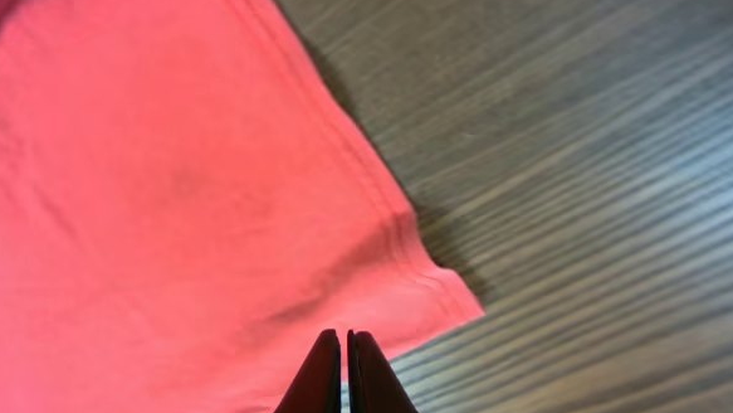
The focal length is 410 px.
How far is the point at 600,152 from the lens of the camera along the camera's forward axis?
17.3 cm

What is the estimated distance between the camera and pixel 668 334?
7.69 inches

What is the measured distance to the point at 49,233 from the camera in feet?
0.734

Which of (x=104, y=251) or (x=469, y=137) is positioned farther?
(x=104, y=251)

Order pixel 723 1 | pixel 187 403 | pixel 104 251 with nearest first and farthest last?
pixel 723 1
pixel 104 251
pixel 187 403

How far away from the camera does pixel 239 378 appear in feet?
0.782

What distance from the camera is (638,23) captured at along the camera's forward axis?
0.513 ft

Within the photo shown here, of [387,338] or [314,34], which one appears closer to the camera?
[314,34]

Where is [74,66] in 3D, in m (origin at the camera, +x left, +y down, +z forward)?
(0.142, -0.068, 0.190)

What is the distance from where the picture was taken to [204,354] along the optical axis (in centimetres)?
23.6

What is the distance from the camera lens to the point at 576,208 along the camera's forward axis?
182 mm

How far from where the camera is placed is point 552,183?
0.180 metres

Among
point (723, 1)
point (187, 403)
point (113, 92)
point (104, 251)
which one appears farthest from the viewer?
point (187, 403)

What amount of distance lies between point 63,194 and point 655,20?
0.944ft

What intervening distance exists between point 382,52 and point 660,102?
0.370 feet

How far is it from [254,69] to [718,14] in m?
0.182

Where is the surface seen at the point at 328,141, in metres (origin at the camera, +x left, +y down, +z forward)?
(0.017, -0.030, 0.186)

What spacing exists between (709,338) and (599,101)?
0.407ft

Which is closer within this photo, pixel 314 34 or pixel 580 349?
pixel 314 34

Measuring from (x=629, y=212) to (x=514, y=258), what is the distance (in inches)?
2.03

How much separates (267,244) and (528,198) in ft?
0.417

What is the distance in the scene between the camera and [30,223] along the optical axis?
223 millimetres

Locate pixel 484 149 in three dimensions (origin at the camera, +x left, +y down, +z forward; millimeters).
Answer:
(-51, -25, 179)
